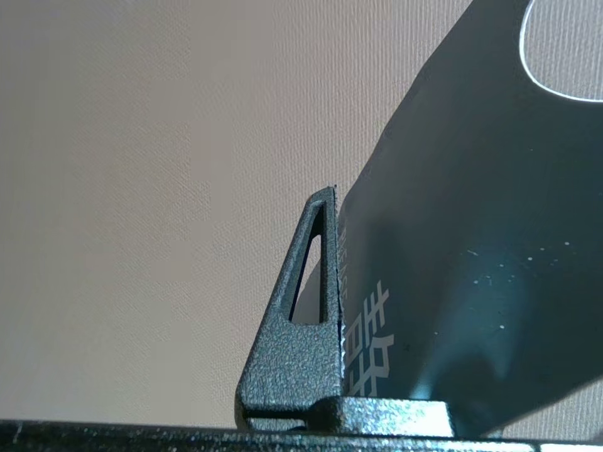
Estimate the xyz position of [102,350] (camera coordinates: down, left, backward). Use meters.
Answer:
(0.074, 0.118, -0.240)

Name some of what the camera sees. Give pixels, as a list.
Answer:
- blue-grey sign (506, 220)

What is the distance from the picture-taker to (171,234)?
203 mm

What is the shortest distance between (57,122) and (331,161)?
0.547 feet

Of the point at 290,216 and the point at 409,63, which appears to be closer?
the point at 409,63

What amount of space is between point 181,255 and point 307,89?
0.101 meters

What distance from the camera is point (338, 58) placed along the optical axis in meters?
0.153

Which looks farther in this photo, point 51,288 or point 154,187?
point 51,288

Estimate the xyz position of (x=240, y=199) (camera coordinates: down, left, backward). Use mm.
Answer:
(-11, 27, -181)

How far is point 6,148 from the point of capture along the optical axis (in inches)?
9.95

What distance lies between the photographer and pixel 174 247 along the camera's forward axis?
0.666ft

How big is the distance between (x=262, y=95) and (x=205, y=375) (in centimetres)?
14.0

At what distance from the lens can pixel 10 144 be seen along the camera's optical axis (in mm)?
250

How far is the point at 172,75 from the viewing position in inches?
7.42

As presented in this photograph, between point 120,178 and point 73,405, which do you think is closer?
point 120,178

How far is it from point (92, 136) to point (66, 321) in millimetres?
117

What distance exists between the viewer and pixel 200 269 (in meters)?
0.198

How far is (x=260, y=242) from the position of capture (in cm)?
18.0
